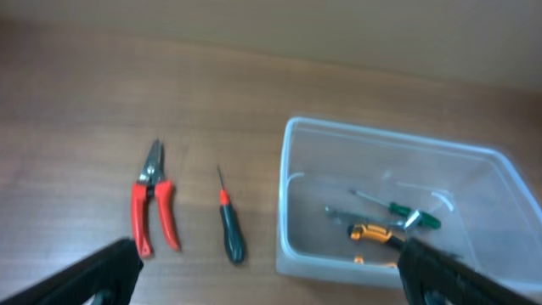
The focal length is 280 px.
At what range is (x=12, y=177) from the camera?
35.0cm

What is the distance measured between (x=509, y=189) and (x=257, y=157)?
34.4 centimetres

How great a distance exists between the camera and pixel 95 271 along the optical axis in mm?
72

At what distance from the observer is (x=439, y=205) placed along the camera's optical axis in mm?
433

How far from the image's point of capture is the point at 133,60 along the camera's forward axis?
525 millimetres

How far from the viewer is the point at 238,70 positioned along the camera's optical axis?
1.827ft

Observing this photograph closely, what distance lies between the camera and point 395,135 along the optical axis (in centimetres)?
36.9

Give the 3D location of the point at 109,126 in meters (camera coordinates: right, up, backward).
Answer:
(-0.250, 0.041, -0.423)

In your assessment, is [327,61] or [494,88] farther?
[494,88]

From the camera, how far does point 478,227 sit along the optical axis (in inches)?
15.62

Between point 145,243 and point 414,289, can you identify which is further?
point 145,243

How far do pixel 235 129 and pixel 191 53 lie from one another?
221 mm

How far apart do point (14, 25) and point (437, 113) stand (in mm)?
865

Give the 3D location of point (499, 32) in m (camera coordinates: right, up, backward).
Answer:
(0.478, 0.251, -0.572)

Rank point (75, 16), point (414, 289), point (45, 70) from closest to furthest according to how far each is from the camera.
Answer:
point (414, 289), point (45, 70), point (75, 16)

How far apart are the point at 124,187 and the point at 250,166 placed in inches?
6.85

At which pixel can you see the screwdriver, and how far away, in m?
[230, 229], 0.337 m

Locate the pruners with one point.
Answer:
(139, 209)

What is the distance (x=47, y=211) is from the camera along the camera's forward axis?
331 millimetres

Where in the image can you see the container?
[340, 260]
